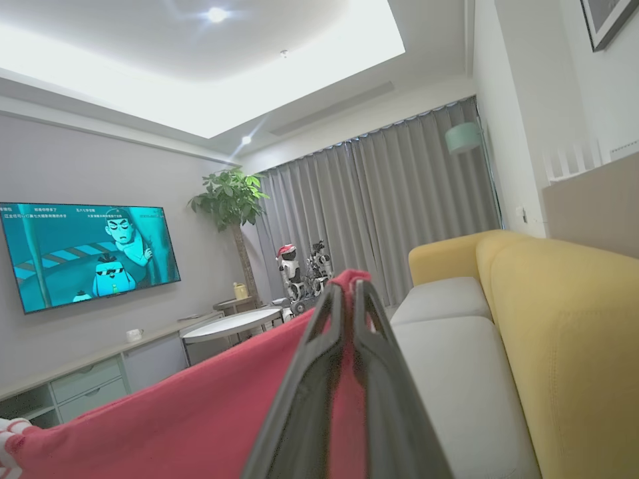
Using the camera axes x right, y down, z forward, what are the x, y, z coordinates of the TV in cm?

[-193.9, -11.5, 243.5]

